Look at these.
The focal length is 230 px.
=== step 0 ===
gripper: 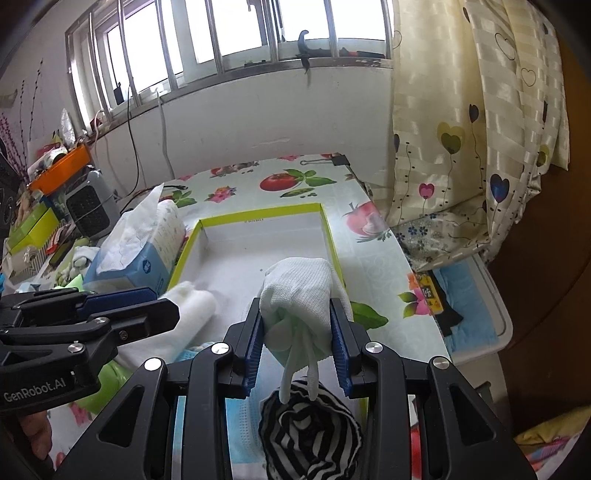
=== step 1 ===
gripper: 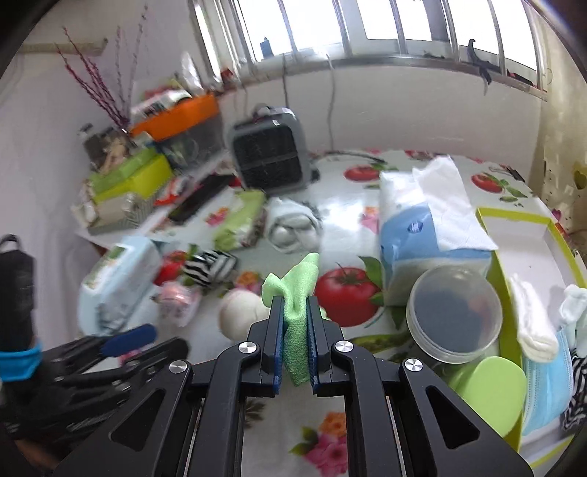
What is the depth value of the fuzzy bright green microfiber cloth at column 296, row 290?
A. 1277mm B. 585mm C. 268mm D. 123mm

D. 123mm

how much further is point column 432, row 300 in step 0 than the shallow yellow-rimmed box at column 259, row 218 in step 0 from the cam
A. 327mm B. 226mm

B. 226mm

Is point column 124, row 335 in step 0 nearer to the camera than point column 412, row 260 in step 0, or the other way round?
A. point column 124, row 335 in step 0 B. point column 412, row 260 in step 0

A. point column 124, row 335 in step 0

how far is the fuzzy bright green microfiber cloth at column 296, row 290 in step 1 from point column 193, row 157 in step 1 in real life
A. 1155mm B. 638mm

B. 638mm

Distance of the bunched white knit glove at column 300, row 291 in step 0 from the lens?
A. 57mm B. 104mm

B. 104mm

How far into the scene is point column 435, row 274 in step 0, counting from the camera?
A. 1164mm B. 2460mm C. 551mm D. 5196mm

C. 551mm

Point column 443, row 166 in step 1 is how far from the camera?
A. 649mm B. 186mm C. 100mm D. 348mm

B. 186mm

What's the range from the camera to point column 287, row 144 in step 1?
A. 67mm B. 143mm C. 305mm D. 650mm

C. 305mm

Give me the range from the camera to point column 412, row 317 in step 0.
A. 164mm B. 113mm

A. 164mm

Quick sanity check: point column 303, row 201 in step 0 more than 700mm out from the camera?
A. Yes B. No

B. No

